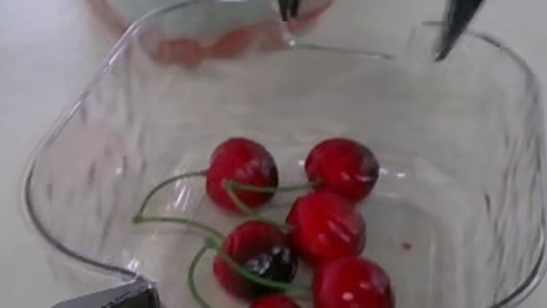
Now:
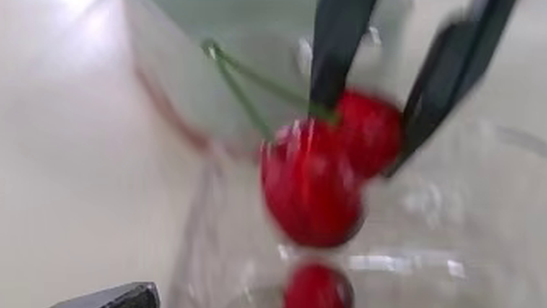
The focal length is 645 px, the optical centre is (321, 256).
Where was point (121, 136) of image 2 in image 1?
[55, 37]
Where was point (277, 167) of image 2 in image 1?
moved
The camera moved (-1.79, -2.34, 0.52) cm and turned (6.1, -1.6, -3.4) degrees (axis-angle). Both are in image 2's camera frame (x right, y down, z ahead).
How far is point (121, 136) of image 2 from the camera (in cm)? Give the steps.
Match in image 1: (55, 37)
Lens distortion: small
Corrected for the turn = (55, 37) rotated by (-6.1, 1.6, 3.4) degrees = (94, 99)
Parallax in y = 99 − 136 = -37 px
Pixels from centre = 99 − 256 = -157 px
Depth = (focal length × move down − pixels from centre × move ahead) ÷ parallax = (645 × (-2.34) − (-157) × 0.52) ÷ (-37) = (-1509.3 − (-81.64)) ÷ (-37) = -1427.66 ÷ (-37) = 38.6 cm
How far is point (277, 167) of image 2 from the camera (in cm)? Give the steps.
Match in image 1: it moved, so can't triangulate
Estimated depth ≈ 19.2 cm
